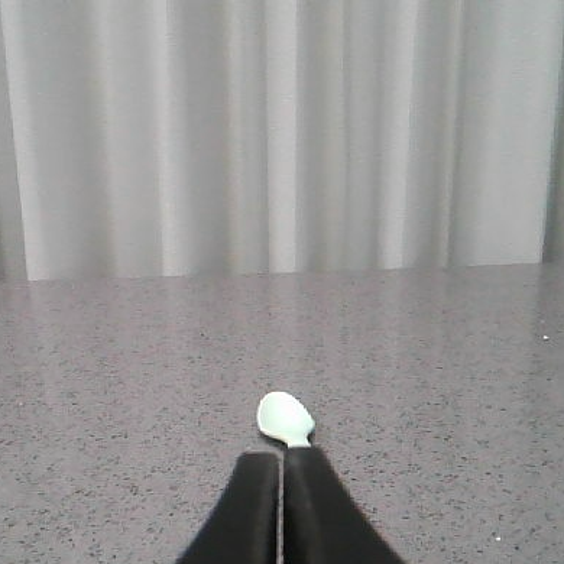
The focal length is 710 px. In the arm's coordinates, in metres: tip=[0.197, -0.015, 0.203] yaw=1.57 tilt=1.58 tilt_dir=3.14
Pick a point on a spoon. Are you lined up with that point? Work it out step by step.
Spoon: at (284, 420)
Going straight down, the gripper lands: below the image
Offset right in the image ≈ 0.009 m
Offset up in the image ≈ 0.264 m
Image right, in the arm's axes = (cos(yaw), sin(yaw)) = (cos(1.57), sin(1.57)) = (0.001, 1.000)
Image up, in the arm's axes = (-sin(yaw), cos(yaw)) = (-1.000, 0.001)
Move = offset right × image right + offset up × image up = 0.009 × (0.001, 1.000) + 0.264 × (-1.000, 0.001) = (-0.264, 0.009) m
Goal = tip + move = (0.197, -0.015) + (-0.264, 0.009) = (-0.067, -0.006) m
Distance to move = √((-0.264)² + 0.009²) = 0.264 m
Lined up (within 0.02 m)? 0.264 ≥ 0.02, so no
